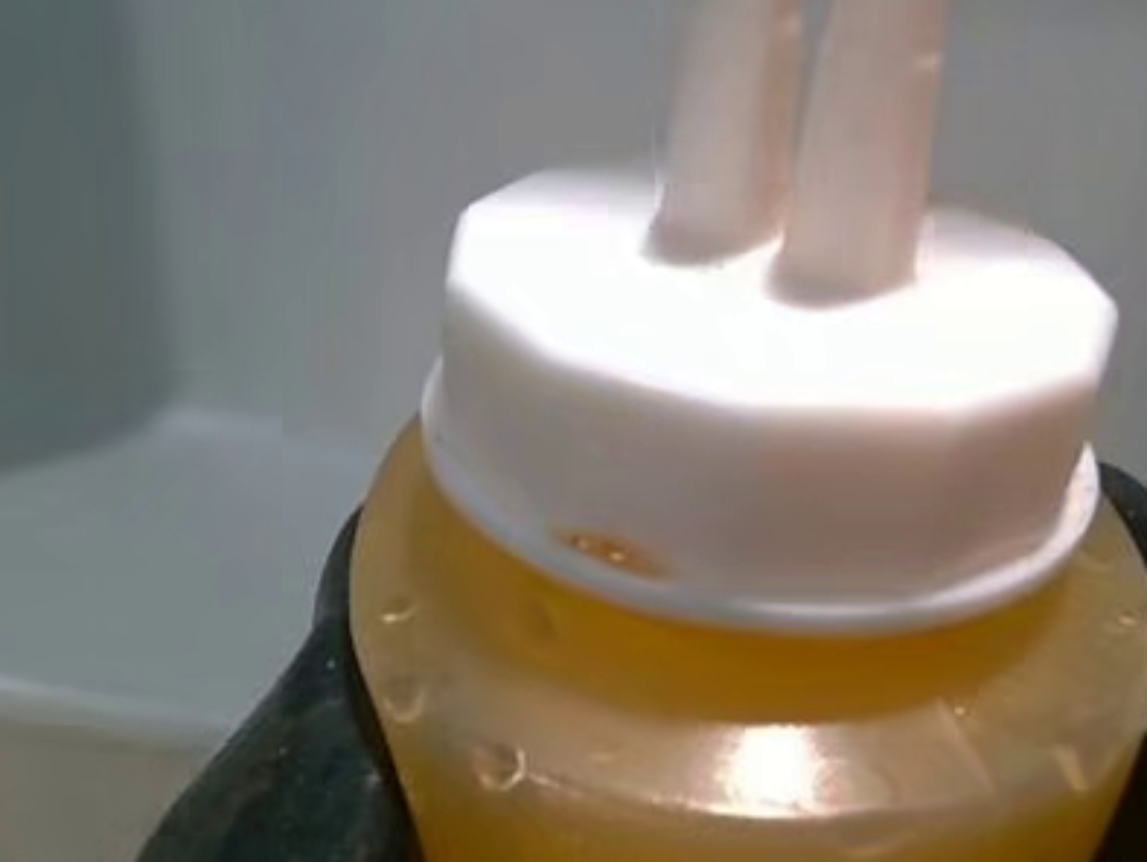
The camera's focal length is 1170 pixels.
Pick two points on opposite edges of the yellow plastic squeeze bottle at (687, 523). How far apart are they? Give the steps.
Physical size ≈ 4.2 cm
Opposite edges: (353, 571), (1093, 465)
Size in the image = √((1093 - 353)² + (571 - 465)²) = 748 px
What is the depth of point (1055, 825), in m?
0.059
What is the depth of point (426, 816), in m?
0.060
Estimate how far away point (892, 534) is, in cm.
5.6
